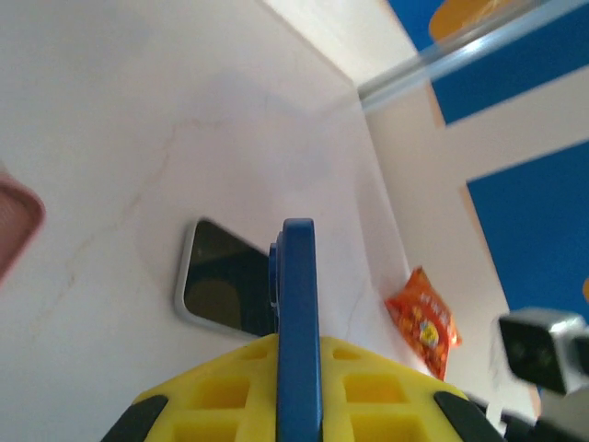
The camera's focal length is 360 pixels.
- The phone at (300, 276) is how far from the camera? Reply in plain English.
- That's 0.08 meters.
- Estimate depth: the spot at (566, 217). Reply in plain English.
- Roughly 0.55 meters from the viewpoint.
- Report the depth difference of the spot at (467, 52) with respect to the spot at (97, 381). Reply in plain English.
- About 0.46 meters further away.
